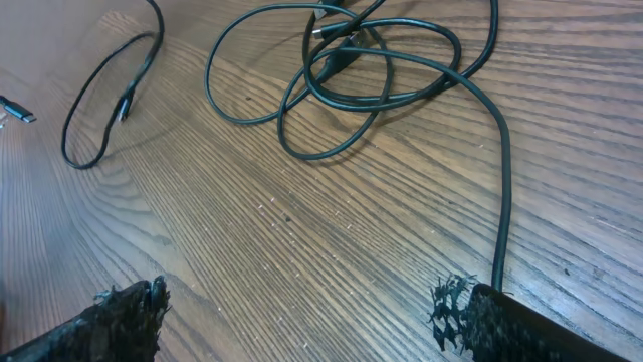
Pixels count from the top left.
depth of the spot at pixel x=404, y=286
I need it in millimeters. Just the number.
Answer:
167
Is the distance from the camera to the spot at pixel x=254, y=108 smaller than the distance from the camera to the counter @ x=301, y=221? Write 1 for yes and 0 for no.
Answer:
0
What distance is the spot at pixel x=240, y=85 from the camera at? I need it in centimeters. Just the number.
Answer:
32.0
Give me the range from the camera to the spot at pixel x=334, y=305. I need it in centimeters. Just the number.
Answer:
18.0
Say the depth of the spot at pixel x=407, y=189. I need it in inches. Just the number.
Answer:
7.5
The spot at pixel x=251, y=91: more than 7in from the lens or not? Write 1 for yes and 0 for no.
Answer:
1
